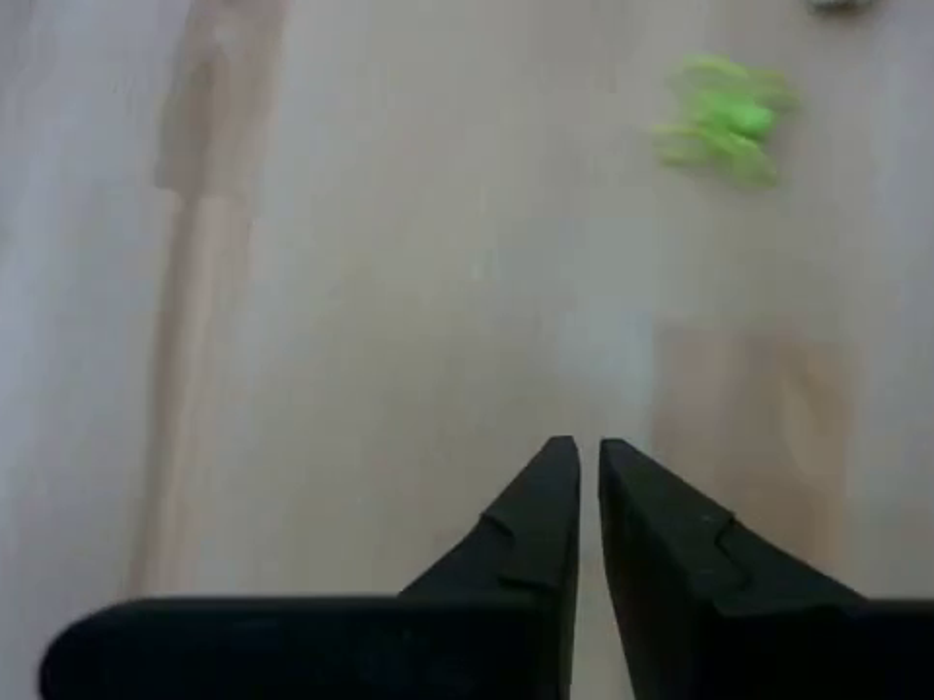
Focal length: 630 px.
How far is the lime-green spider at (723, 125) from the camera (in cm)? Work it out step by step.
True size: about 2.5 cm
Endpoints: (712, 167), (741, 63)
Size in pixels = sqrt((741 - 712)^2 + (167 - 63)^2) = 108 px
Distance from the camera = focal length * true size / size in pixels = 630 * 2.5 / 108 = 14.6 cm
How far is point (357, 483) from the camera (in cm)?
12.7
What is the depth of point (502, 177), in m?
0.134
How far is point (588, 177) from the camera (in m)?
0.135
